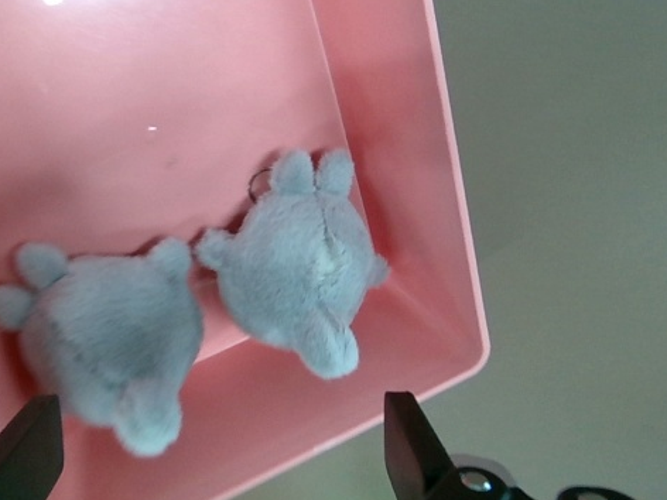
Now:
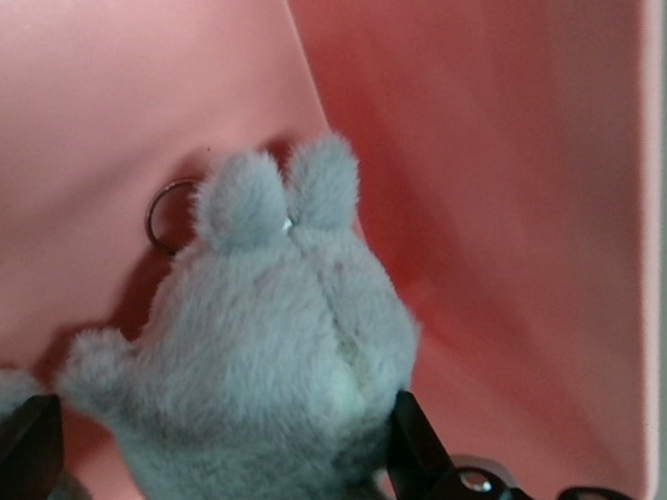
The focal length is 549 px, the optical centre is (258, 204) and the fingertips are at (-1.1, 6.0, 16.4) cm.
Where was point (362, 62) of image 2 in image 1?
[364, 118]
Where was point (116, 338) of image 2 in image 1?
[225, 232]
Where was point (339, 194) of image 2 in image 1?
[341, 178]
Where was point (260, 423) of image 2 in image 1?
[283, 263]
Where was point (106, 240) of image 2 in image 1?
[227, 189]
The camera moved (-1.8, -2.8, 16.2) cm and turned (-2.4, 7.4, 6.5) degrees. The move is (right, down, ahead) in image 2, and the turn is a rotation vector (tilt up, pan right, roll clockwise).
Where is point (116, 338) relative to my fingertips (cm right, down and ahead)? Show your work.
Same point in image 1: (225, 232)
Lens distortion: small
With the camera's turn undone = (225, 232) rotated by (2.4, -7.4, -6.5) degrees = (155, 217)
Disparity in y = 217 - 338 = -121 px
Pixels from centre = 217 - 204 = 13 px
Depth = (focal length * move down - pixels from centre * move ahead) / disparity = (549 * (-2.8) - 13 * 16.2) / (-121) = (-1537.2 - 210.6) / (-121) = -1747.8 / (-121) = 14.4 cm
Right of the camera = (x - centre x) * depth / focal length = (116 - 258) * 14.4 / 549 = -3.7 cm
Down from the camera = (y - centre y) * depth / focal length = (338 - 204) * 14.4 / 549 = 3.5 cm
From the fingertips = (right, down, depth) - fingertips = (-3.7, 3.5, 14.4) - (-1.1, 6.0, 16.4) = (-2.6, -2.5, -2.0) cm
Between the fingers? no
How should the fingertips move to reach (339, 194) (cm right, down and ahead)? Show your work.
Same point in image 1: (341, 178)
Lens distortion: small
With the camera's turn undone = (341, 178) rotated by (2.4, -7.4, -6.5) degrees = (265, 150)
Disparity in x = 265 - 339 = -74 px
Pixels from centre = 265 - 258 = 7 px
Depth = (focal length * move right - pixels from centre * move ahead) / disparity = (549 * (-1.8) - 7 * 16.2) / (-74) = (-988.2 - 113.4) / (-74) = -1101.6 / (-74) = 14.9 cm
Right of the camera = (x - centre x) * depth / focal length = (339 - 258) * 14.9 / 549 = 2.2 cm
Down from the camera = (y - centre y) * depth / focal length = (194 - 204) * 14.9 / 549 = -0.3 cm
From the fingertips = (right, down, depth) - fingertips = (2.2, -0.3, 14.9) - (-1.1, 6.0, 16.4) = (3.3, -6.3, -1.5) cm
Between the fingers? no
